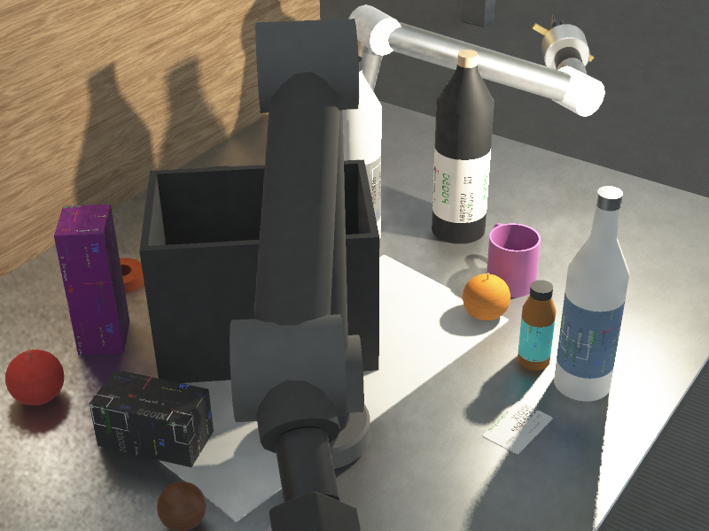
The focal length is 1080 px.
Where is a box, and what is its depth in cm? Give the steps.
Location: (152, 418)
Edges: (89, 403), (213, 431)
Span in the image = √((213 - 89)² + (431 - 403)²) = 127 px
Real span ≈ 15.9 cm
Distance = focal length · real span / span in the image = 1080 · 15.9 / 127 = 135.2 cm
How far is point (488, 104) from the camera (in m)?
1.62
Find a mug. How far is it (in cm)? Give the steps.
Location: (514, 262)
Edges: (510, 292), (516, 224)
Span in the image = √((516 - 510)² + (292 - 224)²) = 68 px
Real span ≈ 10.6 cm
Distance = focal length · real span / span in the image = 1080 · 10.6 / 68 = 168.4 cm
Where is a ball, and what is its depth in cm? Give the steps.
Location: (181, 506)
Edges: (157, 506), (206, 506)
Span in the image = 206 - 157 = 49 px
Real span ≈ 5.5 cm
Distance = focal length · real span / span in the image = 1080 · 5.5 / 49 = 121.2 cm
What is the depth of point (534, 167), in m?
1.94
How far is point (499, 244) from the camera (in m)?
1.65
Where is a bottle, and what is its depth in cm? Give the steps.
Location: (462, 154)
Edges: (435, 145), (490, 147)
Span in the image = √((490 - 435)² + (147 - 145)²) = 55 px
Real span ≈ 8.4 cm
Distance = focal length · real span / span in the image = 1080 · 8.4 / 55 = 164.9 cm
